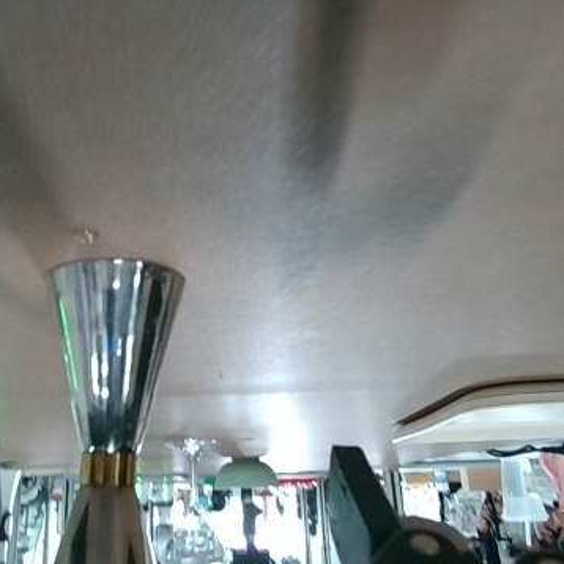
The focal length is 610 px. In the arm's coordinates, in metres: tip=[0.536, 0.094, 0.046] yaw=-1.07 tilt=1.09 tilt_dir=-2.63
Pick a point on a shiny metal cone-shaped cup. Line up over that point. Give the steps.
Shiny metal cone-shaped cup: pixel (114, 304)
Going straight down, the gripper lands at: (162, 404)
Offset right in the picture ≈ -0.011 m
Offset up in the picture ≈ 0.020 m
Picture right, in the arm's axes = (cos(yaw), sin(yaw)) = (cos(-1.07), sin(-1.07)) = (0.480, -0.877)
Picture up, in the arm's axes = (-sin(yaw), cos(yaw)) = (0.877, 0.480)
Move = offset right × picture right + offset up × picture up = -0.011 × (0.480, -0.877) + 0.020 × (0.877, 0.480) = (0.012, 0.019) m
New position = tip + move = (0.536, 0.094) + (0.012, 0.019) = (0.548, 0.113) m
Length of the move = √(0.012² + 0.019²) = 0.022 m
Lined up already (within 0.02 m)? 0.022 ≥ 0.02, so no
